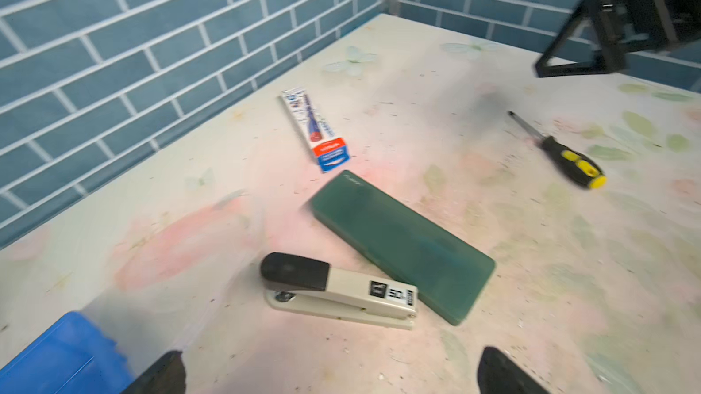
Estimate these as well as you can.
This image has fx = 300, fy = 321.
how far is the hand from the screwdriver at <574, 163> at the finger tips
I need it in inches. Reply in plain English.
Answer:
Straight-line range from the fingertips to the screwdriver at <574, 163>: 15.6 inches.
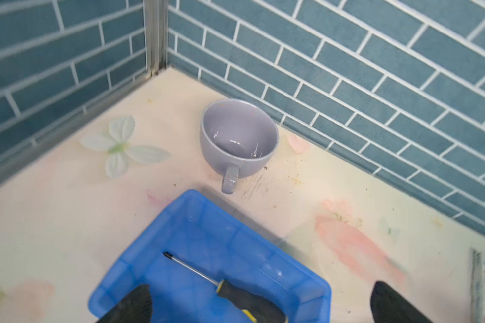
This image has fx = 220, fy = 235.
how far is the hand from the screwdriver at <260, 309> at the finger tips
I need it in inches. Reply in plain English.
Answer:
Straight-line range from the fingertips to the screwdriver at <260, 309>: 7.5 inches.
